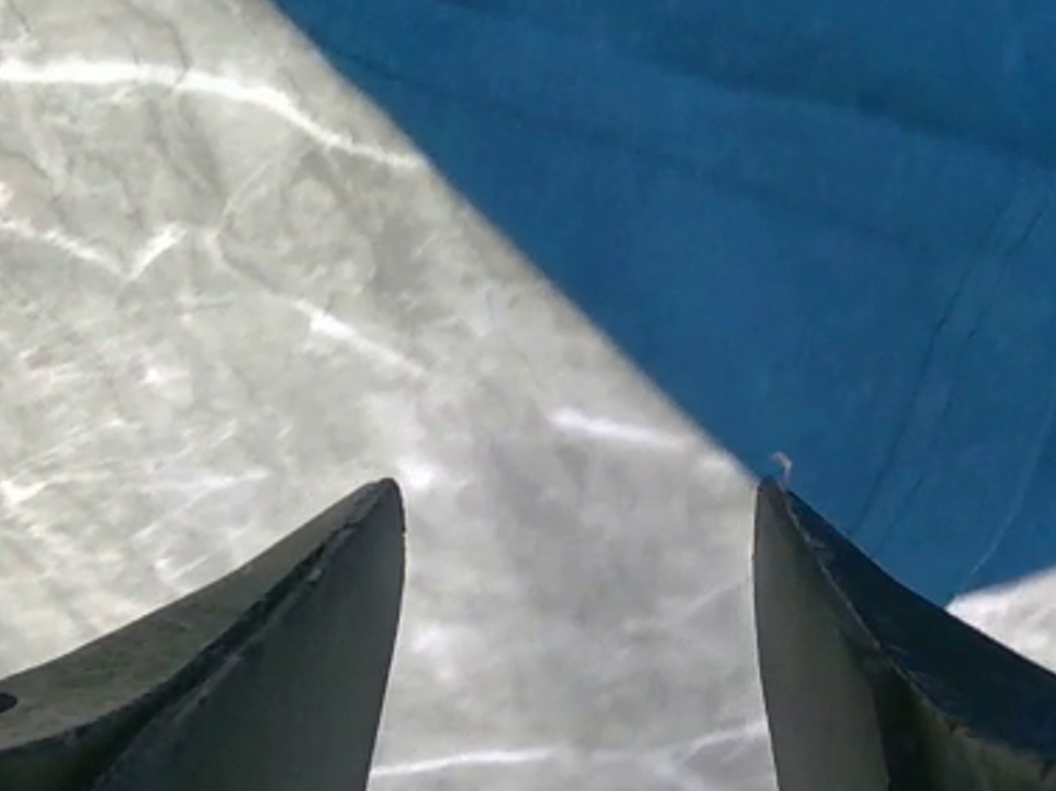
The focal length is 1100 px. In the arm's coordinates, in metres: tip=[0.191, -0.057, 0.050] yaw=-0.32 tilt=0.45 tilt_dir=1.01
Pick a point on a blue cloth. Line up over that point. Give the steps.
Blue cloth: at (976, 88)
Spot straight below the gripper: (553, 374)
Gap right in the image ≈ 0.067 m
Gap up in the image ≈ 0.048 m
Image right, in the arm's axes = (cos(yaw), sin(yaw)) = (cos(-0.32), sin(-0.32)) = (0.949, -0.315)
Image up, in the arm's axes = (-sin(yaw), cos(yaw)) = (0.315, 0.949)
Move = gap right × image right + gap up × image up = 0.067 × (0.949, -0.315) + 0.048 × (0.315, 0.949) = (0.079, 0.024) m
Target = tip + move = (0.191, -0.057) + (0.079, 0.024) = (0.270, -0.033) m
Distance to move = √(0.079² + 0.024²) = 0.083 m
Already lined up (within 0.02 m)? 0.083 ≥ 0.02, so no
